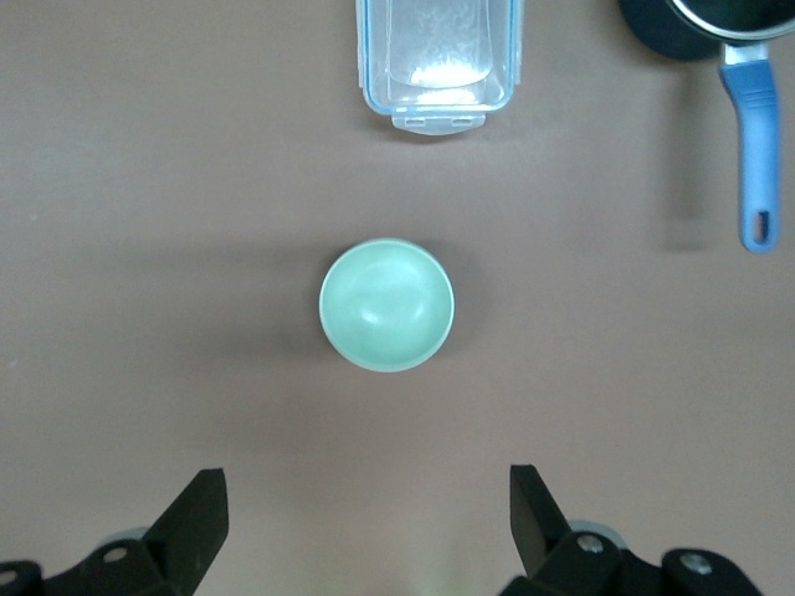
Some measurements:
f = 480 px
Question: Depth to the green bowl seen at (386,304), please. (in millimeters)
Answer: Somewhere near 517 mm.

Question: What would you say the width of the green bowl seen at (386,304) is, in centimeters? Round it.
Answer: About 14 cm.

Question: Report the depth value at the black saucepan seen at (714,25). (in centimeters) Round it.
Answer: The depth is 39 cm.

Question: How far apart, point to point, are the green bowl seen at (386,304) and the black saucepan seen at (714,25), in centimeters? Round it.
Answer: approx 38 cm

